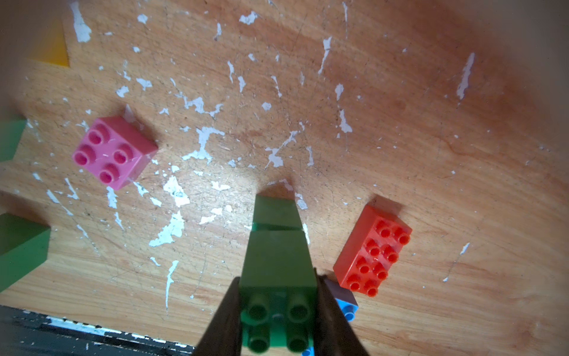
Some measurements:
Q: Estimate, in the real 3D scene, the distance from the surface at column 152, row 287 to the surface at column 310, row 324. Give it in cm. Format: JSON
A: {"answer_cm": 16.0}
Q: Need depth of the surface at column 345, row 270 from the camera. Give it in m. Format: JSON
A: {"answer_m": 0.161}
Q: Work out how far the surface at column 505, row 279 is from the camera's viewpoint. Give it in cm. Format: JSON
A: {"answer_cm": 19.5}
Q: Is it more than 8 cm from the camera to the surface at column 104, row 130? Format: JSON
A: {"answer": true}
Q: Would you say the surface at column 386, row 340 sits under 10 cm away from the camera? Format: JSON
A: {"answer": false}
